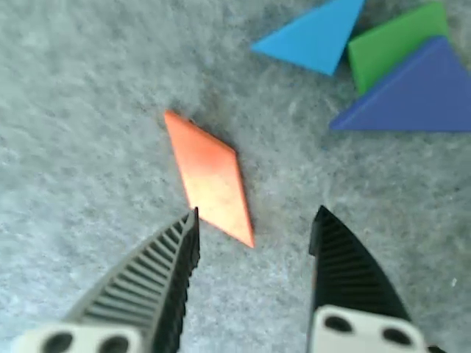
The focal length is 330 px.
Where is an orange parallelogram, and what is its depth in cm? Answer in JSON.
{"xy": [209, 177], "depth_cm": 14.8}
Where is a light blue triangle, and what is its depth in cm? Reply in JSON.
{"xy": [316, 37], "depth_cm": 12.2}
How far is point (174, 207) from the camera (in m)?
0.160
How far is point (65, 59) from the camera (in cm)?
13.6
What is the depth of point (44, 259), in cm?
17.2
